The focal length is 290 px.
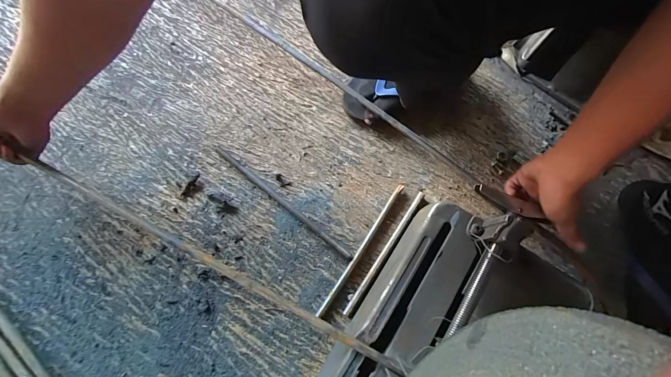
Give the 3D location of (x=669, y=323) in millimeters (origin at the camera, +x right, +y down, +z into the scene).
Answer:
(476, 192, 418)

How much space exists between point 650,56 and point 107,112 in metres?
0.736

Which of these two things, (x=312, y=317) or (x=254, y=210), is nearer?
(x=312, y=317)

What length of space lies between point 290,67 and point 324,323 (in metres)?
0.466

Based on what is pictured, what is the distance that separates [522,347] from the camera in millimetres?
164

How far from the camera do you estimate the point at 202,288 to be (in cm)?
45.7

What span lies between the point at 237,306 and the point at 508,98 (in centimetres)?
62.1

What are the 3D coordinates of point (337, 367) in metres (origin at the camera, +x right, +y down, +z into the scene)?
(0.003, 0.232, 0.379)

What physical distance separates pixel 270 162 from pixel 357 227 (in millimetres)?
190

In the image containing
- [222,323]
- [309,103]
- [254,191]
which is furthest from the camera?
[309,103]

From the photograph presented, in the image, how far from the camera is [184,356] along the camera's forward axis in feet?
1.416

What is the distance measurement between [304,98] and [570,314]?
50.5 cm

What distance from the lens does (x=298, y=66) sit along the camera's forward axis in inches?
22.73

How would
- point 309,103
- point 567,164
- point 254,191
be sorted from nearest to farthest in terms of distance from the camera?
point 567,164 < point 254,191 < point 309,103

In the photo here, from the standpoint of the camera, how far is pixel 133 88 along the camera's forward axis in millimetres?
544

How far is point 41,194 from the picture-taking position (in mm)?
494

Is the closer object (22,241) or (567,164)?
(567,164)

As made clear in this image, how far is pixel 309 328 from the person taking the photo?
0.447 meters

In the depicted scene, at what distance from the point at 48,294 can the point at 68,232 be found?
0.314 feet

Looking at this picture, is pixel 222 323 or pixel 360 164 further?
pixel 360 164

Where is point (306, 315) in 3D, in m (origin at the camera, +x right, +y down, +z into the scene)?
(-0.036, 0.156, 0.362)

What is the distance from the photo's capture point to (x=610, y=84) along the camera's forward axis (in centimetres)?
28.9

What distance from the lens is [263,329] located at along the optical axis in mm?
446
